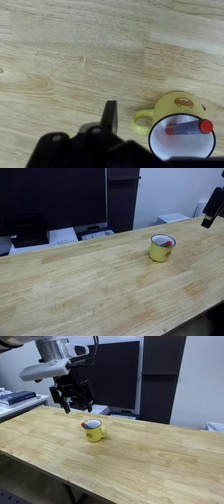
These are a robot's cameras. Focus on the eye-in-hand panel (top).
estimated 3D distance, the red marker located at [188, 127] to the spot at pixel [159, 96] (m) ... 0.100
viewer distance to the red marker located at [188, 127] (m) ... 0.303
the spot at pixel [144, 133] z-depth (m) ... 0.340
